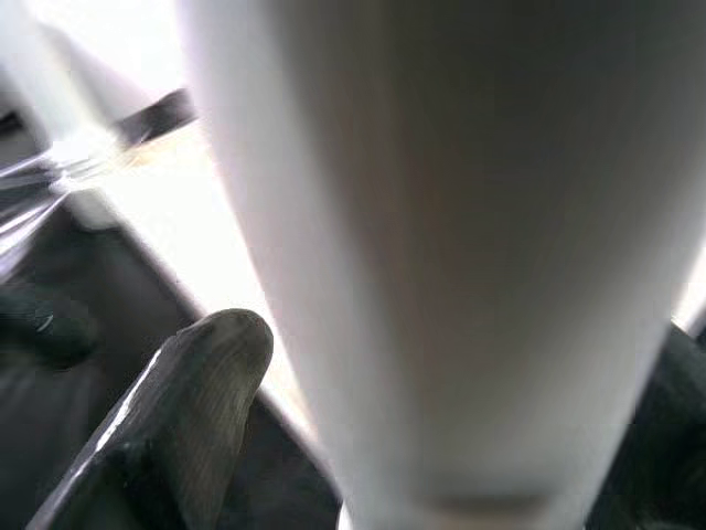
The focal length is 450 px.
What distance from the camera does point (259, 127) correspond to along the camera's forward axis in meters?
0.068

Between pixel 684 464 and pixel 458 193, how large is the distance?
1.83 inches

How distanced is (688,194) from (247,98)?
71 millimetres

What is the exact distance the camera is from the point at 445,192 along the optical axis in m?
0.048

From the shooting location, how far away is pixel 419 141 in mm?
47

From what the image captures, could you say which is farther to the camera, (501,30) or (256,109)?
(256,109)

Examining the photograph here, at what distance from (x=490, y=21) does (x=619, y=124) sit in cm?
1.6

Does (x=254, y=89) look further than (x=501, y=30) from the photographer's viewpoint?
Yes

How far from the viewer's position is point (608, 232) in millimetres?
55

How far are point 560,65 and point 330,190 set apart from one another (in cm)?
2.9

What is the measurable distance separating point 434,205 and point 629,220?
0.029m

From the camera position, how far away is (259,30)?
61 millimetres

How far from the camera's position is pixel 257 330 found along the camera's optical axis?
74 millimetres

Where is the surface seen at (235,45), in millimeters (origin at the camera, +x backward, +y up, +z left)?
(-68, 33, 18)

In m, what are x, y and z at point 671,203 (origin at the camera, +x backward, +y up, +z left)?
(-0.066, 0.008, -0.047)

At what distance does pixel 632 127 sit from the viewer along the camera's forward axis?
4.2 centimetres

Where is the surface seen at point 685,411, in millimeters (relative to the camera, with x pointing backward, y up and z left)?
(-55, -19, -41)

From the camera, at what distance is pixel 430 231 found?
51 millimetres

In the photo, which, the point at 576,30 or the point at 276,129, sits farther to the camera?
the point at 276,129

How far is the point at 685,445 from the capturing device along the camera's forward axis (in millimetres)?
56

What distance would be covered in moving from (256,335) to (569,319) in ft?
0.154
